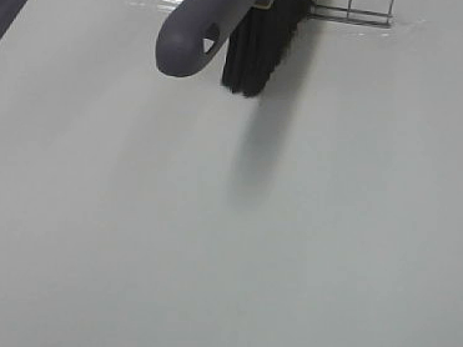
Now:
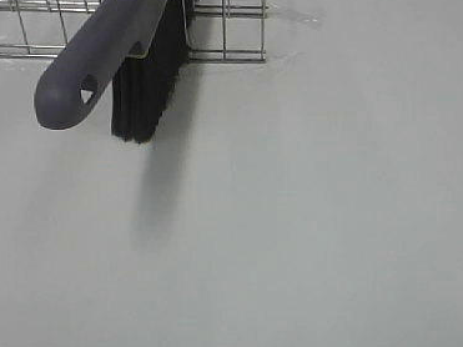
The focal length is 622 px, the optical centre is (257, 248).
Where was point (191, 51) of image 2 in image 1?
[313, 6]
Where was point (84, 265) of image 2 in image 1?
[176, 214]
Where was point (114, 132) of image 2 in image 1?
[223, 82]
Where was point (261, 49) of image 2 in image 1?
[388, 12]
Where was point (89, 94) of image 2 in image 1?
[210, 43]
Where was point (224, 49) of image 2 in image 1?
[348, 8]
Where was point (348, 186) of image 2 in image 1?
[459, 174]
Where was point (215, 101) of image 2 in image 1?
[330, 63]
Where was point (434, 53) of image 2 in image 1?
out of view
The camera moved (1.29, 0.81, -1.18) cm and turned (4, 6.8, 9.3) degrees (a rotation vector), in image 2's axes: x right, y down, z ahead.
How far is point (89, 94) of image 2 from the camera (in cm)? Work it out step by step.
Same point in image 1: (210, 43)
Lens distortion: small
With the camera's turn undone = (210, 43) rotated by (-4, -6.8, -9.3) degrees = (107, 103)
Shift in x = 107 − 89 = 18 px
Pixels from centre = 107 − 257 = -150 px
Depth = (focal length × move right − pixels from centre × move ahead) / shift = (622 × 1.29 − (-150) × (-1.18)) / 18 = (802.38 − 177) / 18 = 625.38 / 18 = 34.7 cm
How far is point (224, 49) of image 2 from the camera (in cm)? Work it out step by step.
Same point in image 1: (348, 8)
Lens distortion: small
With the camera's turn undone = (348, 8) rotated by (-4, -6.8, -9.3) degrees = (237, 53)
Shift in x = 237 − 224 = 13 px
Pixels from centre = 237 − 257 = -20 px
Depth = (focal length × move right − pixels from centre × move ahead) / shift = (622 × 1.29 − (-20) × (-1.18)) / 13 = (802.38 − 23.6) / 13 = 778.78 / 13 = 59.9 cm
